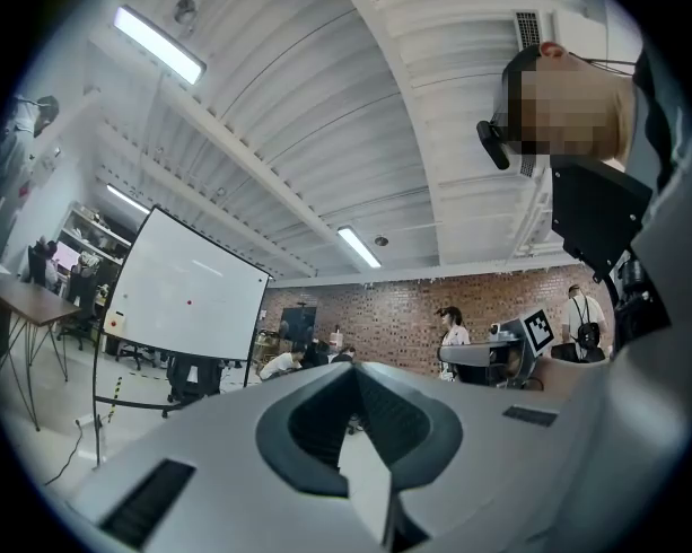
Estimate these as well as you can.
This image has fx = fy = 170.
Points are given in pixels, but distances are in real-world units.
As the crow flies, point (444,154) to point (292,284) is 17 feet.
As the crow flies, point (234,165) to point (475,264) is 15 feet.
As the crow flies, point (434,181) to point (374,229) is 5 feet.
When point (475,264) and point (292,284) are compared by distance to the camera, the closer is point (475,264).
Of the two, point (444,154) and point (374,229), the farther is point (374,229).
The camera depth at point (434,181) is 5 feet.
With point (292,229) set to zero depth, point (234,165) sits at -5 feet.
